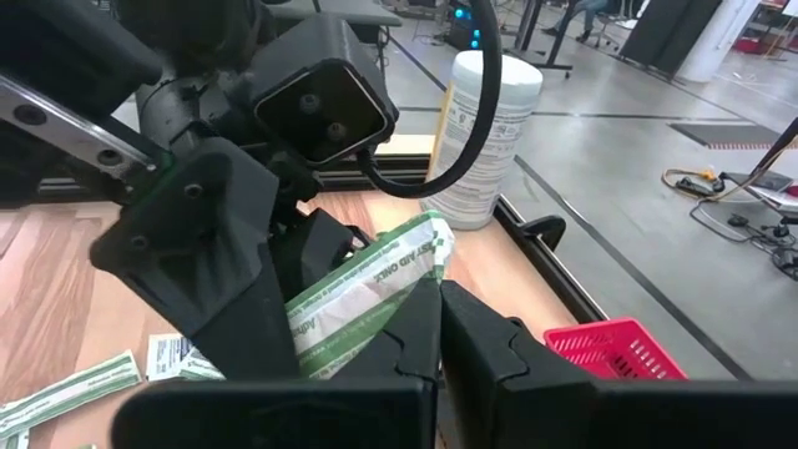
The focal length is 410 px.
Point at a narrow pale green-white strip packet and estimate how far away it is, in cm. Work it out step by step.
Position in the image: (342, 311)
Opposite edges: (296, 348), (452, 232)
Span in pixels = sqrt((452 - 296)^2 + (348 - 232)^2) = 194 px
Physical span ≈ 5.2 cm
Distance = focal length * physical span / span in pixels = 410 * 5.2 / 194 = 11.0 cm
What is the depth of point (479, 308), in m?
0.086
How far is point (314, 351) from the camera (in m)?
0.104
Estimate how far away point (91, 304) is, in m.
0.372
